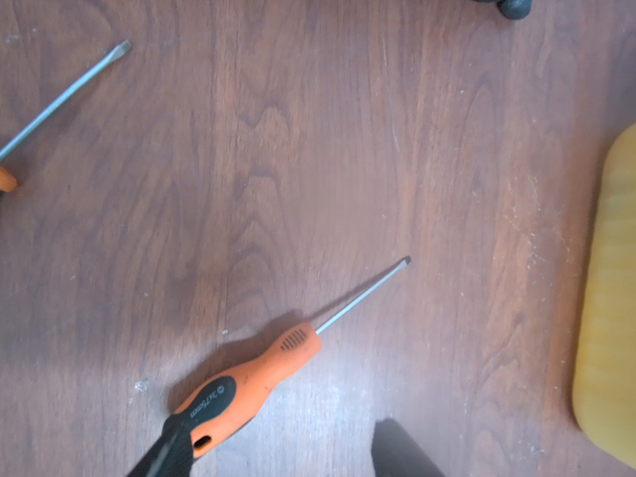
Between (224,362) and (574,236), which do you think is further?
(574,236)

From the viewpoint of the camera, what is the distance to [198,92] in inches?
5.79

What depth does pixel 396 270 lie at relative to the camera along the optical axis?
187mm

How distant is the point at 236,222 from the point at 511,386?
21.4 cm

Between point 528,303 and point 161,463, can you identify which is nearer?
point 161,463

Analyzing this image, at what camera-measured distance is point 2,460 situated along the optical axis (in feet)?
0.372

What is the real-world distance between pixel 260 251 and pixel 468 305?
0.140 metres

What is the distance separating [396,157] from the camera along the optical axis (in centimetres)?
18.8

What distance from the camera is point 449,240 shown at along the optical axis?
201 mm

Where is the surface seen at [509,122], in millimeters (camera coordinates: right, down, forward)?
(122, -70, 218)

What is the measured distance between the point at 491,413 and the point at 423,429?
54 millimetres

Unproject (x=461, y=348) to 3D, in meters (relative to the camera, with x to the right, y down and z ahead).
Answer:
(0.091, 0.068, 0.204)

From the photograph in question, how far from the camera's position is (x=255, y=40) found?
158mm

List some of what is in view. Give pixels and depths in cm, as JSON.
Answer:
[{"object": "small orange screwdriver", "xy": [247, 383], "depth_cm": 13.4}]

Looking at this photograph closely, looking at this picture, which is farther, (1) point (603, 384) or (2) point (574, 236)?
(2) point (574, 236)

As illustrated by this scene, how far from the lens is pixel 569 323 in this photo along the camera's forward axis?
239 millimetres

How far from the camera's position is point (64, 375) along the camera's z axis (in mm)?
123

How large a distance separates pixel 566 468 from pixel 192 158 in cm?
33.0
